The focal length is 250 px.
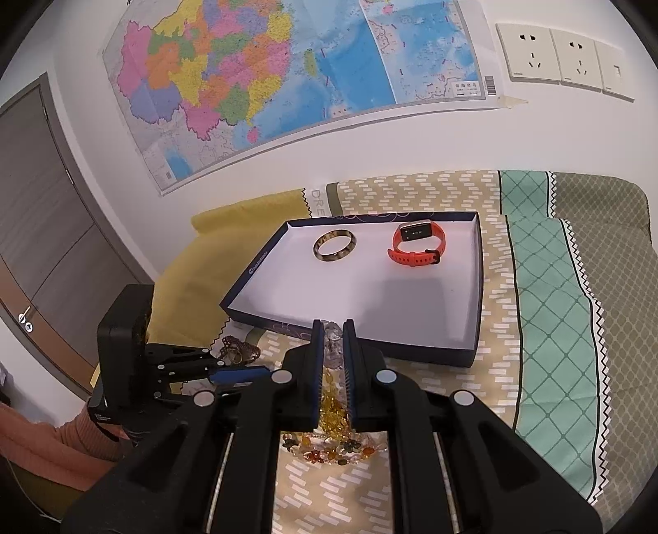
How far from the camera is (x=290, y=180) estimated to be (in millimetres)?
481

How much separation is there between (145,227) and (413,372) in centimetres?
124.0

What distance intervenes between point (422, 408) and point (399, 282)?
0.218 metres

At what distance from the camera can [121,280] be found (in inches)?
43.99

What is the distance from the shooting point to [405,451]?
0.153 ft

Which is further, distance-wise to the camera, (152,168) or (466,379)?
(152,168)

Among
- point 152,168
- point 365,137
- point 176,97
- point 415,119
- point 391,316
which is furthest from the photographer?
point 152,168

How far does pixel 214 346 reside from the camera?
29.6cm

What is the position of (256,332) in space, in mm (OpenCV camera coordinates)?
(-91, 83, 293)

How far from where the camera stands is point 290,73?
0.321 metres

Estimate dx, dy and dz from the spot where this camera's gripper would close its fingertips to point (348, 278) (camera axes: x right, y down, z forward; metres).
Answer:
(0.019, -0.019, 0.176)

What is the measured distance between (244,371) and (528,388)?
0.253 meters

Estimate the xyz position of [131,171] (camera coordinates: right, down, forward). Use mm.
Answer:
(-756, -353, 687)

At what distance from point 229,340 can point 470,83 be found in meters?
0.471

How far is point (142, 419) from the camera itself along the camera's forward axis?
0.121m

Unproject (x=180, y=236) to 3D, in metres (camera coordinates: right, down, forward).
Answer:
(-0.578, -0.105, 0.842)

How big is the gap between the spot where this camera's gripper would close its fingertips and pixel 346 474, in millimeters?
126

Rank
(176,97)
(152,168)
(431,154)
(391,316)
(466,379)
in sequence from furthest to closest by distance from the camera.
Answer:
(152,168) > (176,97) > (431,154) > (391,316) > (466,379)

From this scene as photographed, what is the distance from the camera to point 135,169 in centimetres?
67.0

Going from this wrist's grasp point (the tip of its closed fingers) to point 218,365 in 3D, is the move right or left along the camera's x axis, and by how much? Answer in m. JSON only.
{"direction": "left", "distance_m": 0.113}

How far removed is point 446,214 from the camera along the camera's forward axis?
28.8 cm

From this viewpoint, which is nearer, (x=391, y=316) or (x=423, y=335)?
(x=423, y=335)

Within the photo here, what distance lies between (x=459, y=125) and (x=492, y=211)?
0.138 metres

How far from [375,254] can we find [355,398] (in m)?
0.258

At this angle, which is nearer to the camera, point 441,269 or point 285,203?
point 441,269

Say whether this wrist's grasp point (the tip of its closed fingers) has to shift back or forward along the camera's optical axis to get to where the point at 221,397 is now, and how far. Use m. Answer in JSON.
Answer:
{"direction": "back", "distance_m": 0.063}

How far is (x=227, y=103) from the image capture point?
15.48 inches
